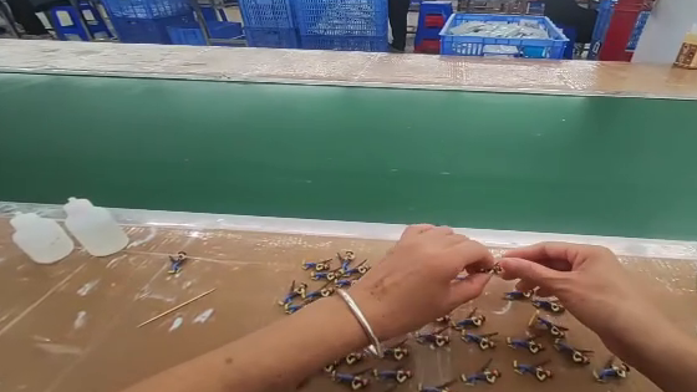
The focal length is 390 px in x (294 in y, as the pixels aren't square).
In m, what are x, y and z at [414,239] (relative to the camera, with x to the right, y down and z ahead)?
(0.052, 0.044, 0.312)

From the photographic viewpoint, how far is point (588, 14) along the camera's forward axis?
2.27 meters

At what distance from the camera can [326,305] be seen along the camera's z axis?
289mm

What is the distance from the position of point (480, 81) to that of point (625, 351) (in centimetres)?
84.0

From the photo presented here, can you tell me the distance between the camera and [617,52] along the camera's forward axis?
1386mm

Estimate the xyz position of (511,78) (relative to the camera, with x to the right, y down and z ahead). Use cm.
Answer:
(41.2, -39.2, 89.4)

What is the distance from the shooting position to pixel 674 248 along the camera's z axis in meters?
0.39

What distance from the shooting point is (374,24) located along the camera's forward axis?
2.24 metres

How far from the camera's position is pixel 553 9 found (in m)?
2.30

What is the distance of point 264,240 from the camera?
46.8 cm

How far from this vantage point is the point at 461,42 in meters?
1.14

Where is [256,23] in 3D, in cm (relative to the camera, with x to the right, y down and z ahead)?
(-65.0, -158.2, 263.2)

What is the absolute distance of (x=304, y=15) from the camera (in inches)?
92.99
